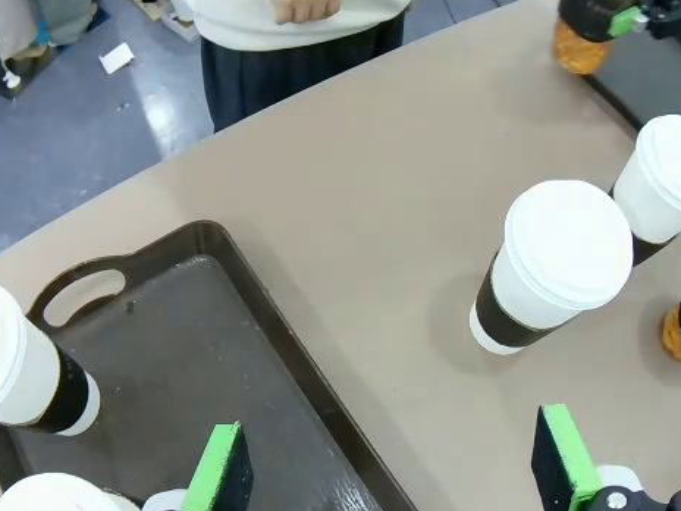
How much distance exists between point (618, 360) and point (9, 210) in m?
1.677

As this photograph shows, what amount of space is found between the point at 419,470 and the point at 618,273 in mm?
222

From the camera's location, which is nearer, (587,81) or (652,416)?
(652,416)

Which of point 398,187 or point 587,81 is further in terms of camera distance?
point 587,81

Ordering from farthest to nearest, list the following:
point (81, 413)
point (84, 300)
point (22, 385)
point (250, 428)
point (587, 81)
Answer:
1. point (587, 81)
2. point (84, 300)
3. point (250, 428)
4. point (81, 413)
5. point (22, 385)

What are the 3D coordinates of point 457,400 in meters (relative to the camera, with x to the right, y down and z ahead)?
(0.100, 0.122, 0.435)

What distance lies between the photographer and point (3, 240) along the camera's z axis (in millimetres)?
1421

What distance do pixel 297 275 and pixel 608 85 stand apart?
18.59 inches

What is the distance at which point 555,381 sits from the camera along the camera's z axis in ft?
1.457

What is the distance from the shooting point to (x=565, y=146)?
1.837 feet

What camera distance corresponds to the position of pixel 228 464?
0.106 m

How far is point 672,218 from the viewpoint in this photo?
0.362 meters

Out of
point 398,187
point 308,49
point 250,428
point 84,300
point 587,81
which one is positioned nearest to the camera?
point 250,428

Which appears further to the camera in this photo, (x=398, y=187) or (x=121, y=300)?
(x=398, y=187)

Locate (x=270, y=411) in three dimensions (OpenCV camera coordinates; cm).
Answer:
(-5.6, 12.8, 42.0)

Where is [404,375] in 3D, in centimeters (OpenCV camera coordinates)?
(5.5, 10.1, 44.3)

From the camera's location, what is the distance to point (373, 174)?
0.530m

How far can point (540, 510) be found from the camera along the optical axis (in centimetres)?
39.4

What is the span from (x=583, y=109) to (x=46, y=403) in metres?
0.631

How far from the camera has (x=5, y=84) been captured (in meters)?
1.658

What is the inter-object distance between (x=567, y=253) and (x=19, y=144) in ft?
5.939

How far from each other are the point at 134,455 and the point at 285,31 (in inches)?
20.39

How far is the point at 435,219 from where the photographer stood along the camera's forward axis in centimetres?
51.0
